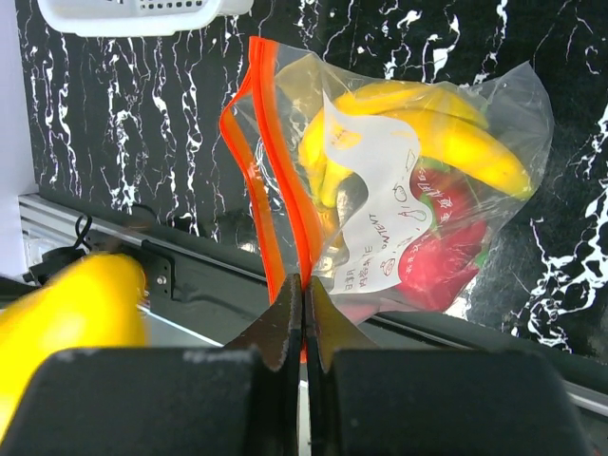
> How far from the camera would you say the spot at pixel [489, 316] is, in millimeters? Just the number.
385
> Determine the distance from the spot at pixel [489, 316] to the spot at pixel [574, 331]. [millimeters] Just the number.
74
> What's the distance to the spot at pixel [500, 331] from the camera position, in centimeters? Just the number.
38.4
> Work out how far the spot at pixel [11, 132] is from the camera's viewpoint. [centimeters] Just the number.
67.1
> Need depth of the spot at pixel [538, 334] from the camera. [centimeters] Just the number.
36.8
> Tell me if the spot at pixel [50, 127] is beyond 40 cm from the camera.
Yes.
